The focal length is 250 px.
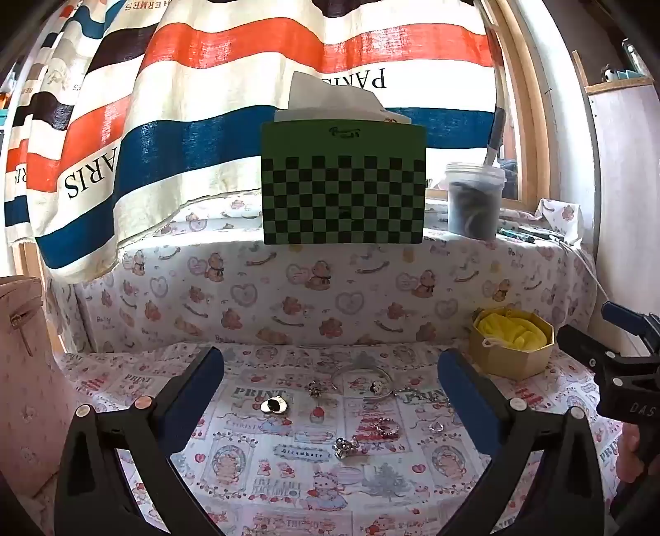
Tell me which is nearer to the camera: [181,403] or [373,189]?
[181,403]

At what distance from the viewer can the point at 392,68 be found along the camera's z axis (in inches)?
10.32

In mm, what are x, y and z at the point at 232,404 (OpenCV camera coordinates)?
(-93, 126, 211)

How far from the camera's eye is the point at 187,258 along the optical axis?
0.289 meters

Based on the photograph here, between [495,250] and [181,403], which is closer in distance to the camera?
[181,403]

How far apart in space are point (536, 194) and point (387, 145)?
44.7cm

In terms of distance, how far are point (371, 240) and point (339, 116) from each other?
0.457ft

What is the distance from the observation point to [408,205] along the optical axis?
0.251m

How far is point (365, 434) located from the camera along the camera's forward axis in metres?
0.185

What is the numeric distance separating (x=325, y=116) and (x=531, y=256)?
335 mm

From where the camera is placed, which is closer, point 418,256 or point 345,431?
point 345,431

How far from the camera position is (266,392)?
23.3 centimetres

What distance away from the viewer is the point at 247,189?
0.273m

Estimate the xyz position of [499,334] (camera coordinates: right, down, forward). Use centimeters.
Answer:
(23.6, 8.1, 28.5)

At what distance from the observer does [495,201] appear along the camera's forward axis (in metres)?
0.286

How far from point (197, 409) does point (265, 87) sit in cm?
31.7

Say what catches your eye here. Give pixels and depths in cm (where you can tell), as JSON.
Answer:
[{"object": "silver bangle", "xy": [359, 371]}, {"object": "large striped towel", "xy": [197, 124], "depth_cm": 23.4}, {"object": "green checkered tissue box", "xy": [344, 186], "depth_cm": 24.3}, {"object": "ring", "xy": [436, 427]}, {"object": "tablecloth", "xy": [267, 474], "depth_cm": 14.0}, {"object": "black-and-white heart charm", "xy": [274, 405], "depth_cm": 21.0}]

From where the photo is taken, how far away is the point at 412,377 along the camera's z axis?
0.843 feet
